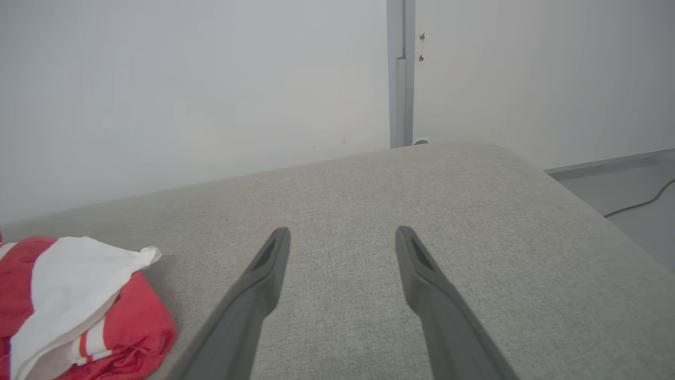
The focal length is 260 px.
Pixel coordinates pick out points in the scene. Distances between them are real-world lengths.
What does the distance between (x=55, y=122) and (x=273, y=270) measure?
64.8 centimetres

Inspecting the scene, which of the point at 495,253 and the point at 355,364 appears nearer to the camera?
the point at 355,364

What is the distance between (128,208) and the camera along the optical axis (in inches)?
14.38

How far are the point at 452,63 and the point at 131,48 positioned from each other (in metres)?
0.609

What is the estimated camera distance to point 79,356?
163 millimetres

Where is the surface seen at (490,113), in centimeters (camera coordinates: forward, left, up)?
(63.2, -37.6, 18.2)

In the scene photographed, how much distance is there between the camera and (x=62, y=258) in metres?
0.212

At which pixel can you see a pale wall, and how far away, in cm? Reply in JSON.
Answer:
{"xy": [211, 78], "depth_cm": 46.5}

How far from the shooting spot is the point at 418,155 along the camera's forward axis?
1.231ft

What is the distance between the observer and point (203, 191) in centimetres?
37.2

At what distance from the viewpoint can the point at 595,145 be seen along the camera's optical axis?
729mm

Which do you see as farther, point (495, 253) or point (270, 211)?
point (270, 211)

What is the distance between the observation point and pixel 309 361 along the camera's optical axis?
0.564 ft

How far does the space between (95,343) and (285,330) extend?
0.413 ft

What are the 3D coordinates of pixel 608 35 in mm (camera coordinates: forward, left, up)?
(560, -628, 353)

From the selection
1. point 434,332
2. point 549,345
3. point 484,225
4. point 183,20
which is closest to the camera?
point 434,332

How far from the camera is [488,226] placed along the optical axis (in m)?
0.246

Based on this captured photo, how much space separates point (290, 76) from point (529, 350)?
1.621ft
